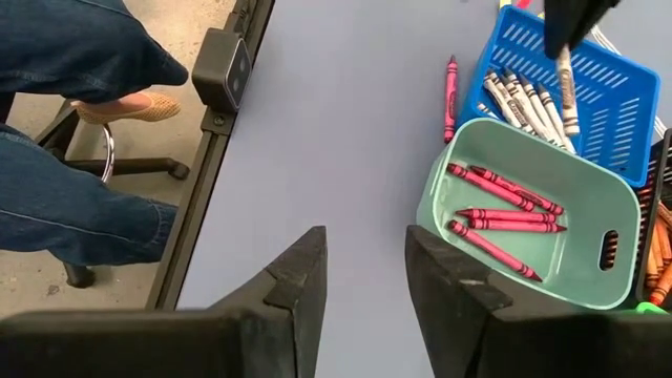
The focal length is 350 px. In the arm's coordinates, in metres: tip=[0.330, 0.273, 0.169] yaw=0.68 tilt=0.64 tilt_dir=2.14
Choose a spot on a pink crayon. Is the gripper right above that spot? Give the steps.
Pink crayon: pixel (456, 226)
Where the gripper would land: (332, 269)
Error right in the picture ≈ 0.102 m
Error up in the picture ≈ 0.035 m
Picture right, in the arm's axes = (cos(yaw), sin(yaw)) = (cos(0.68), sin(0.68)) = (0.778, 0.629)
Picture up, in the arm's axes = (-sin(yaw), cos(yaw)) = (-0.629, 0.778)
Move = error right × picture right + error up × picture up = 0.102 × (0.778, 0.629) + 0.035 × (-0.629, 0.778) = (0.057, 0.091) m
New position = tip + move = (0.330, 0.273) + (0.057, 0.091) = (0.387, 0.364) m
Distance to move = √(0.057² + 0.091²) = 0.107 m
Lined up (within 0.02 m)? 0.107 ≥ 0.02, so no
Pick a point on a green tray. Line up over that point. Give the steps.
Green tray: pixel (595, 197)
Where the gripper would land: (332, 269)
Error right in the picture ≈ 0.213 m
Error up in the picture ≈ 0.057 m
Picture right, in the arm's axes = (cos(yaw), sin(yaw)) = (cos(0.68), sin(0.68)) = (0.778, 0.629)
Picture up, in the arm's axes = (-sin(yaw), cos(yaw)) = (-0.629, 0.778)
Move = error right × picture right + error up × picture up = 0.213 × (0.778, 0.629) + 0.057 × (-0.629, 0.778) = (0.130, 0.178) m
New position = tip + move = (0.330, 0.273) + (0.130, 0.178) = (0.460, 0.451) m
Distance to move = √(0.130² + 0.178²) = 0.220 m
Lined up already (within 0.02 m)? 0.220 ≥ 0.02, so no
